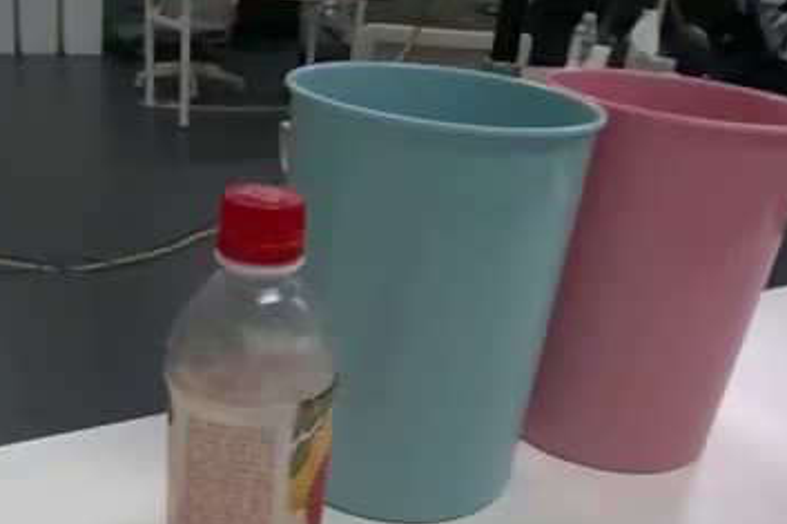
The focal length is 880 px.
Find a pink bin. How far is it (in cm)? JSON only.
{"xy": [678, 217], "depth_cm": 47.3}
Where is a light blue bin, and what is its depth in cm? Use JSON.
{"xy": [433, 235], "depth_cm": 40.5}
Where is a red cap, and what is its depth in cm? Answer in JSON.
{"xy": [264, 226], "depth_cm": 30.0}
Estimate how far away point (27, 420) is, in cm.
203.9
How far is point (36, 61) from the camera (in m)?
6.15
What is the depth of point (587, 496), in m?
0.53
